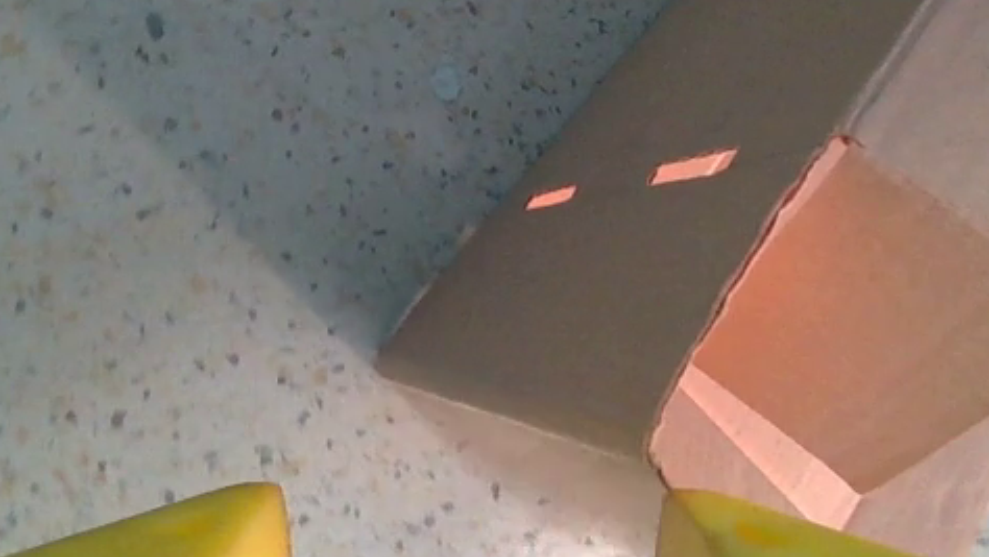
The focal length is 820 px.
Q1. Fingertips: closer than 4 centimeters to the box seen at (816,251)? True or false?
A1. False

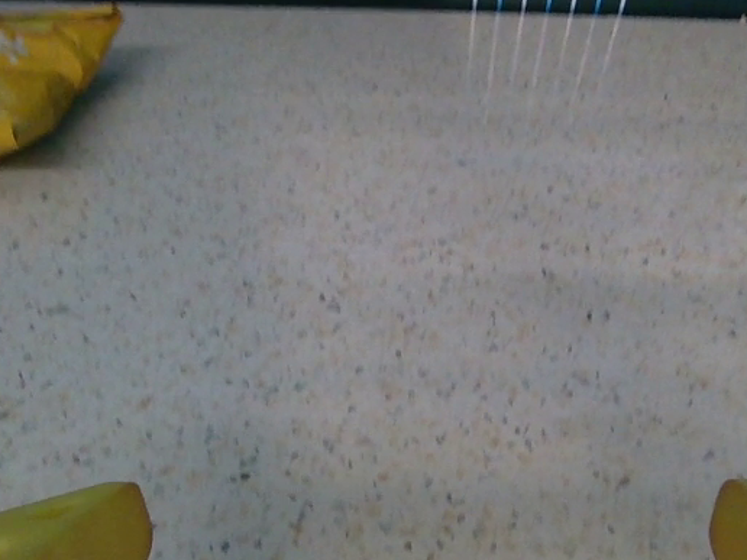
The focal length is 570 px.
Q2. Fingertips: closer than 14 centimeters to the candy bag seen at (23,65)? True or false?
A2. False

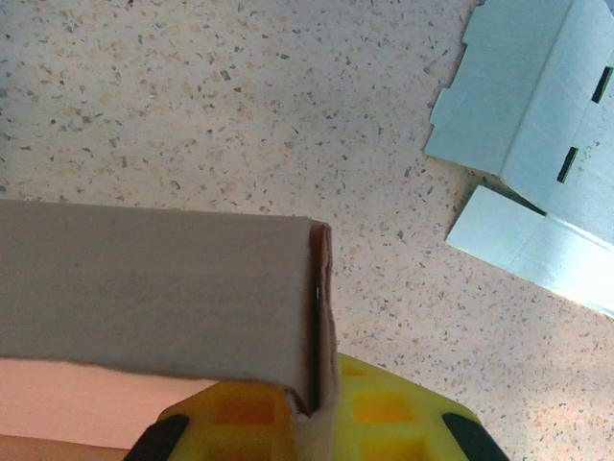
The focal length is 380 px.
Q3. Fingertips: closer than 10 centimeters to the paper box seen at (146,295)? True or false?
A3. True

